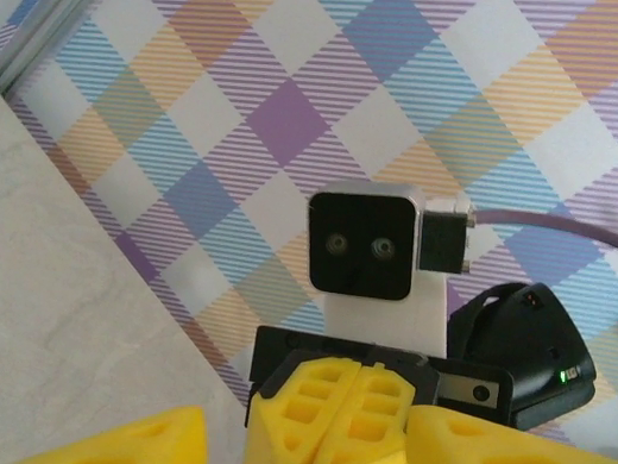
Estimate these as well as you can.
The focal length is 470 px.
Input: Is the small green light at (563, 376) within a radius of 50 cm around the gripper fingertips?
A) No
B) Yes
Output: B
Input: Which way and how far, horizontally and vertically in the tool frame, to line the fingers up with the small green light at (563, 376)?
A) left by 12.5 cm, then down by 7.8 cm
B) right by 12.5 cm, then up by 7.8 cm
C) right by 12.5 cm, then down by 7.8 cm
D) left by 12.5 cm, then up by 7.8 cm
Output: C
